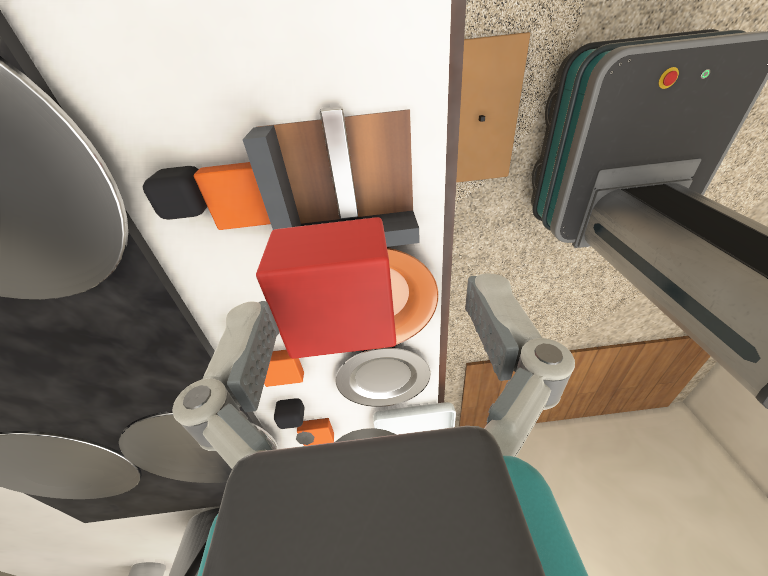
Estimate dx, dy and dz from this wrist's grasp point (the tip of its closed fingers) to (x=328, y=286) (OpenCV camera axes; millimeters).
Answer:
(-16, -6, 6)

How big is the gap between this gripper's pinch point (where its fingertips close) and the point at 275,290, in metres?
0.037

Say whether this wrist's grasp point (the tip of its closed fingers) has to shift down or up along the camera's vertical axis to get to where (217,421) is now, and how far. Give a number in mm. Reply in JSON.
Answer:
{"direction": "down", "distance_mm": 27}

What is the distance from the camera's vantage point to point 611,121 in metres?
0.913

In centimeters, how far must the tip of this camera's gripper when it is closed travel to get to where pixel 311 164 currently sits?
19.7

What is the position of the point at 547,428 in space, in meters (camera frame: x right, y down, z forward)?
(1.214, 1.043, 2.439)

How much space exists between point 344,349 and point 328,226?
2.19 inches

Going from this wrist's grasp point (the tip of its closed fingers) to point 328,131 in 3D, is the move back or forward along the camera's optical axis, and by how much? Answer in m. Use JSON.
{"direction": "forward", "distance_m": 0.133}

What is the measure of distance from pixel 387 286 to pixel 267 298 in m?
0.047

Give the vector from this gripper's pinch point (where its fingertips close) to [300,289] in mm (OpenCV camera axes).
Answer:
(-27, -5, 6)

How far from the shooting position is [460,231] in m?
1.406

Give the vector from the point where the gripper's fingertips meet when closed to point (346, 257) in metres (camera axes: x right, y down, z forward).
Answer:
(-0.009, -0.017, 0.003)

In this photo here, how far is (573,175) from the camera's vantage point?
1004 mm

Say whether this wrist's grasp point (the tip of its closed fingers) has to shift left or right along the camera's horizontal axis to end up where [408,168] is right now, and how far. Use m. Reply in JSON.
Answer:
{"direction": "right", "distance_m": 0.026}

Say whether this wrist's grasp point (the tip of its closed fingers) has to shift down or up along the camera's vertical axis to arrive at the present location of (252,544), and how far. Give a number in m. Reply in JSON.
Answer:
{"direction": "down", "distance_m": 0.019}

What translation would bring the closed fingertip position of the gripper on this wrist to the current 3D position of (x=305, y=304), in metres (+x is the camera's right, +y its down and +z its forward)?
(-0.026, 0.001, 0.011)

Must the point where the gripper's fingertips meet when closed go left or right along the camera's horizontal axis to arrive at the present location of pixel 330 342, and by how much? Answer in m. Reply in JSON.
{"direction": "left", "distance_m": 0.019}

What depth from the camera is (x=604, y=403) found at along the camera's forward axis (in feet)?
7.803

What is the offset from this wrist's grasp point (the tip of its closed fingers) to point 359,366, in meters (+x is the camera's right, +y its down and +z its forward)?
(-0.027, 0.099, 0.316)

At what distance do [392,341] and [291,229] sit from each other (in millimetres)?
67
